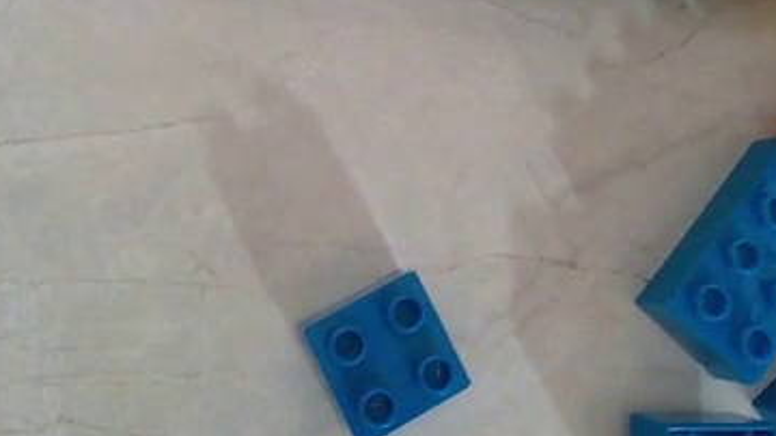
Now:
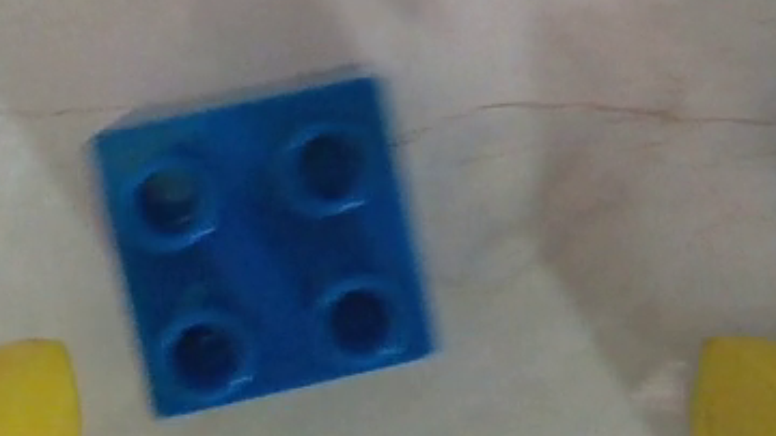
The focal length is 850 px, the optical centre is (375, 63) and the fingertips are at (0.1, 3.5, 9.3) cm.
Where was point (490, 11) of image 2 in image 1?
[491, 210]
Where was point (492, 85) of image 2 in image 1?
[489, 244]
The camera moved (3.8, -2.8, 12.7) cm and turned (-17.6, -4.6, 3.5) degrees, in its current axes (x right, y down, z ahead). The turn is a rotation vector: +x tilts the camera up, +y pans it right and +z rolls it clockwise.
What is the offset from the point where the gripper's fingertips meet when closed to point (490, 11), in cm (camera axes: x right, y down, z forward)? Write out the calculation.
In image 1: (491, 210)
Lens distortion: small
Without the rotation = (491, 210) rotated by (17.6, 4.6, -3.5) degrees = (562, -63)
Shift in y = -63 - 11 = -74 px
Pixels from centre = -63 - 63 = -126 px
Depth = (focal length × move down - pixels from centre × move ahead) / shift = (850 × (-2.8) - (-126) × 12.7) / (-74) = (-2380 - (-1600.2)) / (-74) = -779.8 / (-74) = 10.5 cm
Right of the camera = (x - centre x) × depth / focal length = (490 - 375) × 10.5 / 850 = 1.4 cm
Down from the camera = (y - centre y) × depth / focal length = (11 - 63) × 10.5 / 850 = -0.6 cm
From the fingertips = (right, down, depth) - fingertips = (1.4, -0.6, 10.5) - (0.1, 3.5, 9.3) = (1.3, -4.1, 1.2) cm
Is that point where the fingertips would close? no
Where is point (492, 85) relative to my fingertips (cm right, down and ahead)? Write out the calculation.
In image 1: (489, 244)
Lens distortion: small
Without the rotation = (489, 244) rotated by (17.6, 4.6, -3.5) degrees = (560, -29)
Shift in y = -29 - 85 = -114 px
Pixels from centre = -29 - 63 = -92 px
Depth = (focal length × move down - pixels from centre × move ahead) / shift = (850 × (-2.8) - (-92) × 12.7) / (-114) = (-2380 - (-1168.4)) / (-114) = -1211.6 / (-114) = 10.6 cm
Right of the camera = (x - centre x) × depth / focal length = (492 - 375) × 10.6 / 850 = 1.5 cm
Down from the camera = (y - centre y) × depth / focal length = (85 - 63) × 10.6 / 850 = 0.3 cm
From the fingertips = (right, down, depth) - fingertips = (1.5, 0.3, 10.6) - (0.1, 3.5, 9.3) = (1.4, -3.2, 1.3) cm
Is that point where the fingertips would close? no
